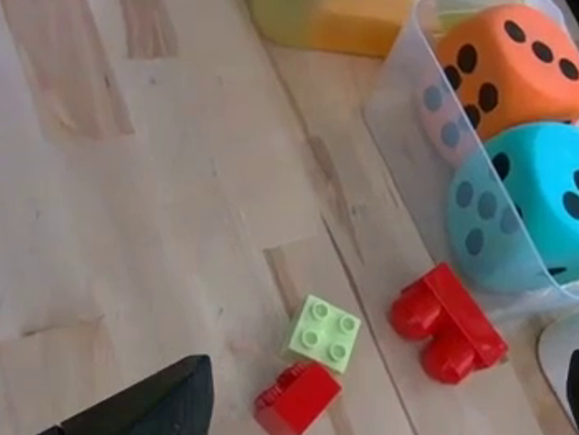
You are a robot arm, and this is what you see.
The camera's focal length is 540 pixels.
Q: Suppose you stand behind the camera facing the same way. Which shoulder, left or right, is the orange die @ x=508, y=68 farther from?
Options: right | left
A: left
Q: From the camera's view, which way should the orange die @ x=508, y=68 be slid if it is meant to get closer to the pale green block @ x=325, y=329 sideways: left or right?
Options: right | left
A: left
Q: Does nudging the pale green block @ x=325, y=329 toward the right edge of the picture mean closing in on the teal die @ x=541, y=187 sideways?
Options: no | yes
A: yes
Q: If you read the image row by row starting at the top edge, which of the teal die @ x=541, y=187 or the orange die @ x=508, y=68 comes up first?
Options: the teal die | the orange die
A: the orange die
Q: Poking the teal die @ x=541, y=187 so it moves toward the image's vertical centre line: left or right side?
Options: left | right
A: right
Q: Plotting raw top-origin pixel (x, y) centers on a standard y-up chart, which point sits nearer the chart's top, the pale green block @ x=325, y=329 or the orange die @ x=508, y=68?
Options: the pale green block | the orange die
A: the pale green block
